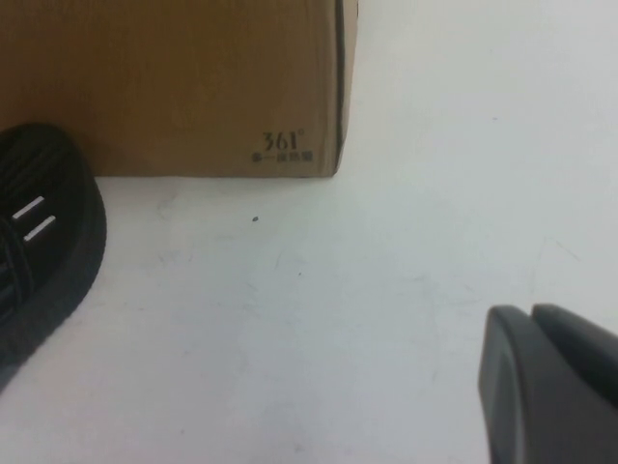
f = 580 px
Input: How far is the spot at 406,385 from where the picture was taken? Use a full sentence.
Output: The spot at 406,385 is at a depth of 25.4cm.
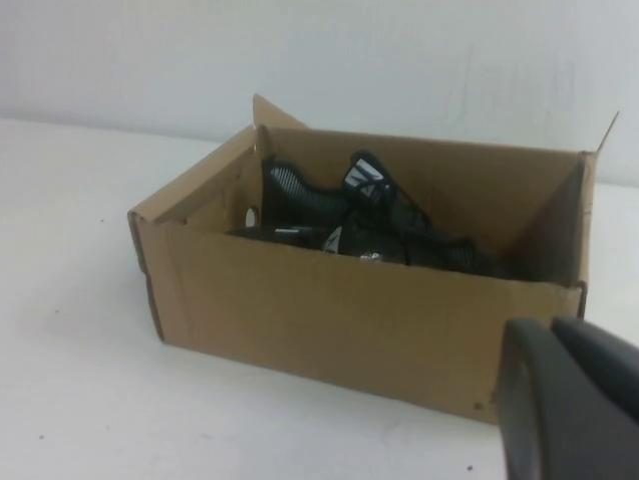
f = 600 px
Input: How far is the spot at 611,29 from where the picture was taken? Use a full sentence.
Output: The spot at 611,29 is at a depth of 67.8cm.
